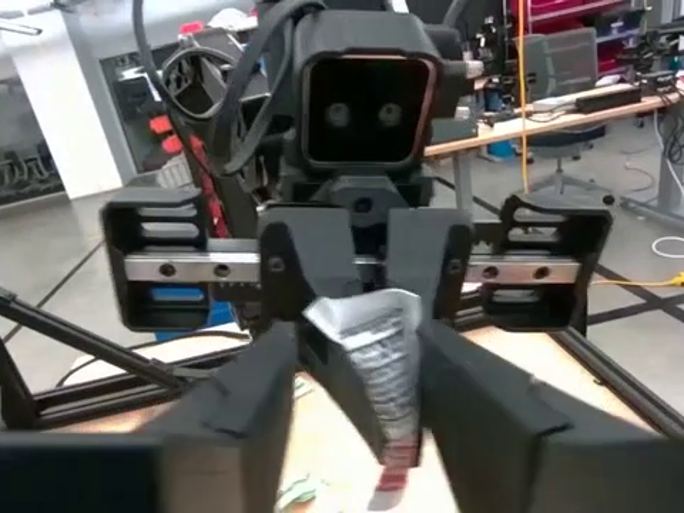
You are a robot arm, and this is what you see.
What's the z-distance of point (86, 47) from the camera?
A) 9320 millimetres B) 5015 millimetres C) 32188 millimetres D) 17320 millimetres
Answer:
B
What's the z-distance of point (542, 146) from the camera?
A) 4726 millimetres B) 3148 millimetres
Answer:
B
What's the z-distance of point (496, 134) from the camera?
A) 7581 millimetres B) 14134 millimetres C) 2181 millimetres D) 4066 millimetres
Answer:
C
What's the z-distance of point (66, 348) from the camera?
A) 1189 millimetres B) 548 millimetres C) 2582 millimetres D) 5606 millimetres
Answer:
C
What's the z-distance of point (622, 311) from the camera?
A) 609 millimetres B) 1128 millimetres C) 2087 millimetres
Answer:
C
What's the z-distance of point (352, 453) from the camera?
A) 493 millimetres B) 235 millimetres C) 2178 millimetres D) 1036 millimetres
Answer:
A
